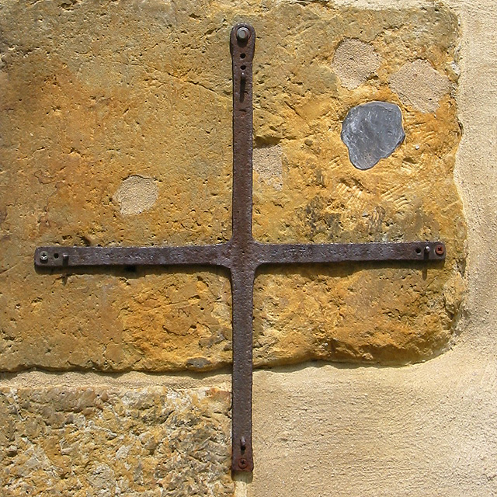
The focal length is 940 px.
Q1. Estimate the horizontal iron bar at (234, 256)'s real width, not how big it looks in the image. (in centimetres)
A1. Around 2.3 centimetres

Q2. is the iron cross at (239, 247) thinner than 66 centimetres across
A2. Yep

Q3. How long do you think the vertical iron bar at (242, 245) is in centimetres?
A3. Around 52.5 centimetres

